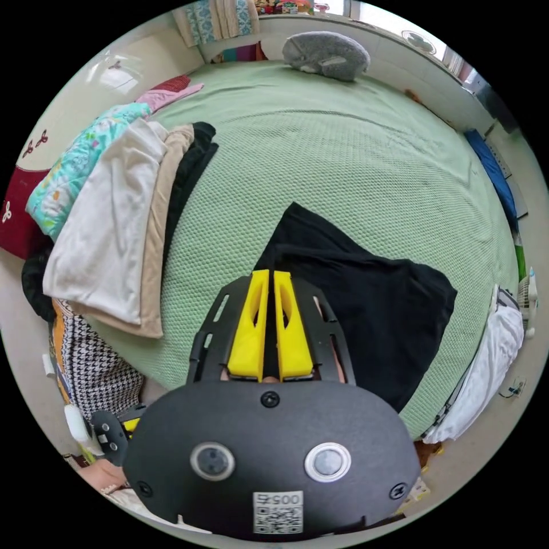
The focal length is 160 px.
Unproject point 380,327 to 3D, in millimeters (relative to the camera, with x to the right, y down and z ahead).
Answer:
(135, 67, 176)

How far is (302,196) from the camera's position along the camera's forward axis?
0.214m

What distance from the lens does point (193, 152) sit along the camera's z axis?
188 mm

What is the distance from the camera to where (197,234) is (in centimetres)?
21.5

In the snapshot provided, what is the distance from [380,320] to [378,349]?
0.039 m

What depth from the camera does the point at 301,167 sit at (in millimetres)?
218

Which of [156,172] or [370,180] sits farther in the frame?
[370,180]

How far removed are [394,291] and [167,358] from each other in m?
0.362

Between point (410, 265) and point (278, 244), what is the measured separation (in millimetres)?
193

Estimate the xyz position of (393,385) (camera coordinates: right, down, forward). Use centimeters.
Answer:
(16.9, 15.6, 15.9)

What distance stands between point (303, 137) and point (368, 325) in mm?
333

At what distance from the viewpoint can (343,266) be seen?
0.191 meters

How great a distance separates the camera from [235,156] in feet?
0.745

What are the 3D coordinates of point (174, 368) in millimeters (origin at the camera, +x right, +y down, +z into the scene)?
(-167, 151, 203)

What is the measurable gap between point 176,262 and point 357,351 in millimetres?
284

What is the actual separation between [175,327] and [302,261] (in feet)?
0.690

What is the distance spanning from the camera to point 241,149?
0.229 metres

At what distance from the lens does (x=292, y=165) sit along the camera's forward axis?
0.219 meters

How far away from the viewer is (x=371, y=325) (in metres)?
0.177

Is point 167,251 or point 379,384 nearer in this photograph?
point 379,384

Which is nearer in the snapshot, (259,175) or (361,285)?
(361,285)
